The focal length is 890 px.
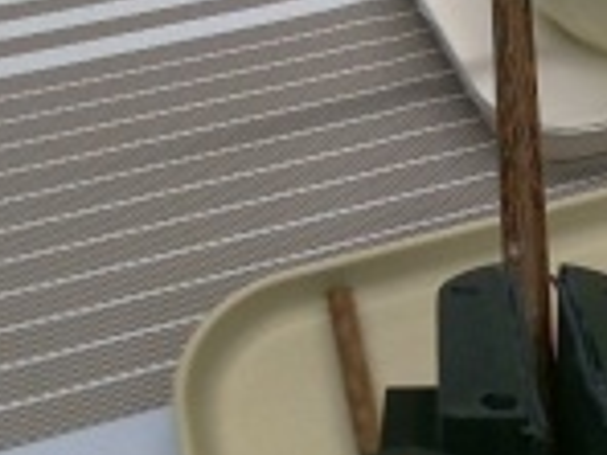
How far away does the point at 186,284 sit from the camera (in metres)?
0.258

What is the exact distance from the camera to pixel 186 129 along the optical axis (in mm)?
303

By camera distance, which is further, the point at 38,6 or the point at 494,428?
the point at 38,6

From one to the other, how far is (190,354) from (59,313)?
0.170 ft

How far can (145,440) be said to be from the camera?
0.737 ft

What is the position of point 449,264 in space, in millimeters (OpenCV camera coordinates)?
(41, 10, 243)

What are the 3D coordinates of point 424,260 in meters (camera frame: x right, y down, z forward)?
(0.033, 0.009, 0.241)

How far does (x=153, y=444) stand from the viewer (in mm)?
224

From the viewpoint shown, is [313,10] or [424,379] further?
[313,10]

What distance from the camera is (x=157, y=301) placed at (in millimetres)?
254

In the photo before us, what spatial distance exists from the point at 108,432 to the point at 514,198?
0.476ft

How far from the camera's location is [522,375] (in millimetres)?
81

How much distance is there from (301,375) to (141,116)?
0.122 metres

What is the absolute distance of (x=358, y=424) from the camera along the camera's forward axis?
0.213m

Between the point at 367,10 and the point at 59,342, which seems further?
the point at 367,10

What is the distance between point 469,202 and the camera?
0.867 ft

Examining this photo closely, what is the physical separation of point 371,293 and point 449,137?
0.228 ft
